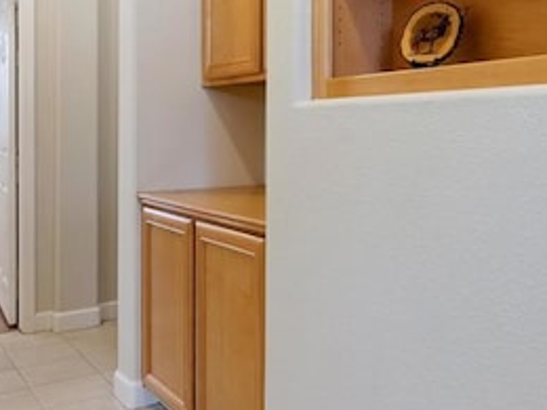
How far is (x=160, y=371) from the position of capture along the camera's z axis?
2735mm

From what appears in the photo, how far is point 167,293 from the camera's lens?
104 inches

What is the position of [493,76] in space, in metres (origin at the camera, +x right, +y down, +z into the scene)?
(0.42, -0.24, 1.23)

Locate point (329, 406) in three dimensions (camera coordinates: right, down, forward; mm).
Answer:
(141, 468, 1686)

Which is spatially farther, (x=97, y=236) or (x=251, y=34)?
(x=97, y=236)

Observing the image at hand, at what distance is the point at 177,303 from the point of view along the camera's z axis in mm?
2545

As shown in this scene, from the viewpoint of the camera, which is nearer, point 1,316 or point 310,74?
point 310,74

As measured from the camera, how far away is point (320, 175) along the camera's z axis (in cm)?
164

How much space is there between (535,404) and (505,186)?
360mm

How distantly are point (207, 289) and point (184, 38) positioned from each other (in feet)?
3.65

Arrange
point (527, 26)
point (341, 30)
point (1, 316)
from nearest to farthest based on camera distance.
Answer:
1. point (527, 26)
2. point (341, 30)
3. point (1, 316)

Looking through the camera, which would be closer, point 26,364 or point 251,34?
point 251,34

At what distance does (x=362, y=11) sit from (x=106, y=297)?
2905mm

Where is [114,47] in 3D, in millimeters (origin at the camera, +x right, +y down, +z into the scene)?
(-897, -919, 3987)

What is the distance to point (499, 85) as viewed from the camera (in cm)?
121

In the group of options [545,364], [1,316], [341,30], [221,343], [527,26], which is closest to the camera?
[545,364]

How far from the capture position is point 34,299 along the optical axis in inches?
158

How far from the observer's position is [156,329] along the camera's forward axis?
109 inches

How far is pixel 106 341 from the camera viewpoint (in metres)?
3.83

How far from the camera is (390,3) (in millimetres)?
1763

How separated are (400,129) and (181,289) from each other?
4.38 feet

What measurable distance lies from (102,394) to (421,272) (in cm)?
212

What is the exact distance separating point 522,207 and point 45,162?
127 inches
